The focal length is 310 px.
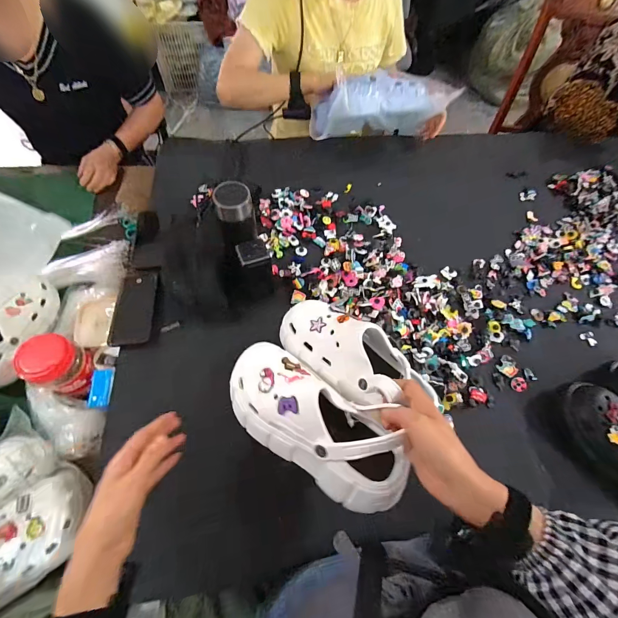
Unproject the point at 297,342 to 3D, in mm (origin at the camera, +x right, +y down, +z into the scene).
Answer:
(-18, 53, 489)

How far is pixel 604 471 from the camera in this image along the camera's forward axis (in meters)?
0.487

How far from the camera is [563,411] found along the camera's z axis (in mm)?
527

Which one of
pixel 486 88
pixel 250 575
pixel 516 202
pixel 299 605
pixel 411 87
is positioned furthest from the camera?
pixel 486 88

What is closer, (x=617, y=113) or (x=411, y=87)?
(x=411, y=87)

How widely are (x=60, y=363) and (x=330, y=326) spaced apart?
476mm

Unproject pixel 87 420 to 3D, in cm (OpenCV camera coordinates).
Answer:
(-40.0, 20.1, 56.2)

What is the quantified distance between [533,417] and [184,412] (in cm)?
63.8

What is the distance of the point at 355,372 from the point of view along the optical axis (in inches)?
17.26

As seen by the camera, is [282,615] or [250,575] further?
[250,575]

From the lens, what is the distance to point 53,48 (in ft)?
2.493

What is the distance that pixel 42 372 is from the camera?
0.530m

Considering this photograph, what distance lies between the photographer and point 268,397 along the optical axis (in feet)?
1.274

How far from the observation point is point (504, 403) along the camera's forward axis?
565 mm

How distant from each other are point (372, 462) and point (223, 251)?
0.467m

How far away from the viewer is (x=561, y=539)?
259 millimetres

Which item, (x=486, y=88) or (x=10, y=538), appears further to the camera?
(x=486, y=88)

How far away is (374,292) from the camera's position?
633 millimetres

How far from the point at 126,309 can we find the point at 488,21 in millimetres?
2617

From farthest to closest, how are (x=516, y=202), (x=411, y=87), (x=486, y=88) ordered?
(x=486, y=88) → (x=516, y=202) → (x=411, y=87)

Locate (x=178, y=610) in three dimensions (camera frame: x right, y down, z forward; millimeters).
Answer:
(-202, 467, 482)

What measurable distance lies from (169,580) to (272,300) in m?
0.502

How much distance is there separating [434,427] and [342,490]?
130 mm
